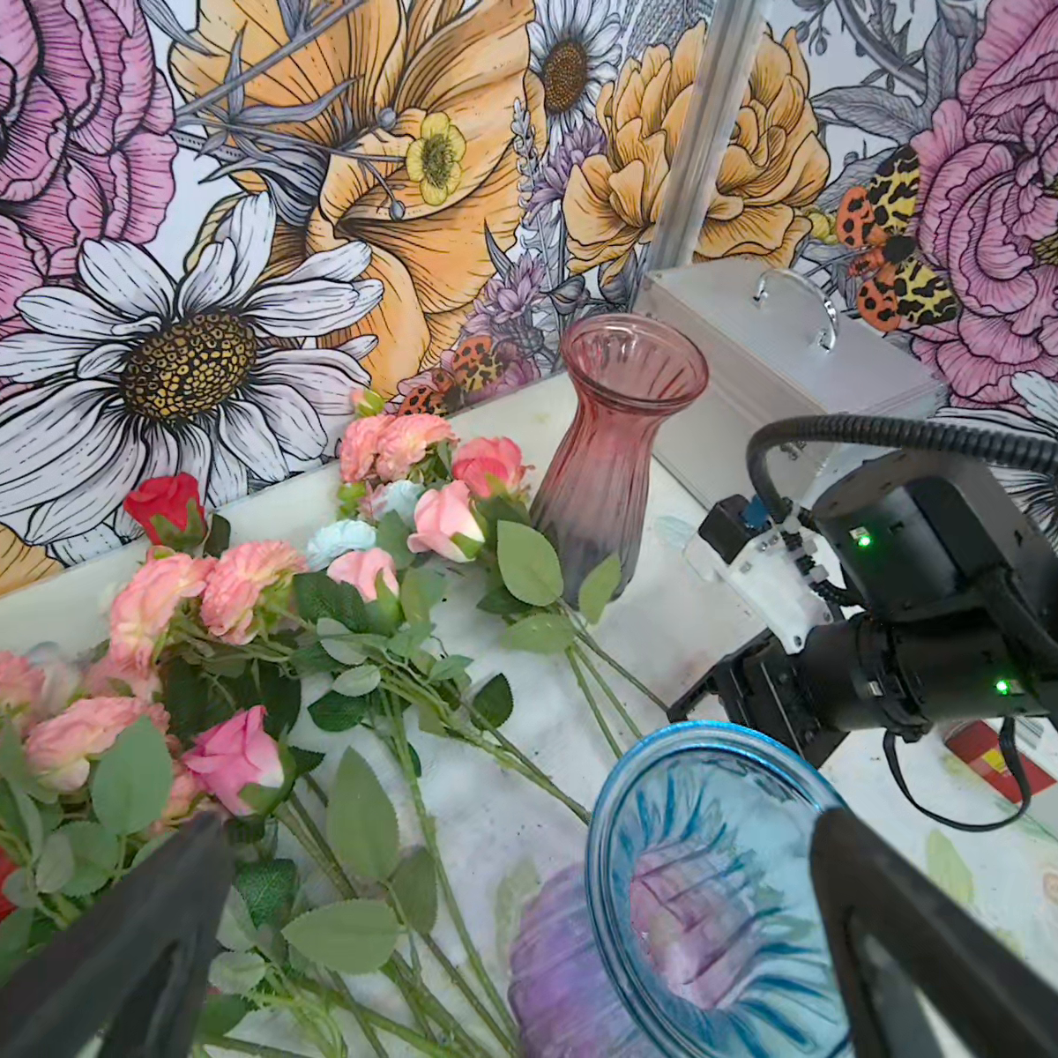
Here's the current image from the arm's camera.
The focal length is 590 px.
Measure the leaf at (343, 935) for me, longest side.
0.051 meters
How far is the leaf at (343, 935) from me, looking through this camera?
0.302 meters
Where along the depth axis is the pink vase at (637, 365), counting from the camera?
0.399 meters
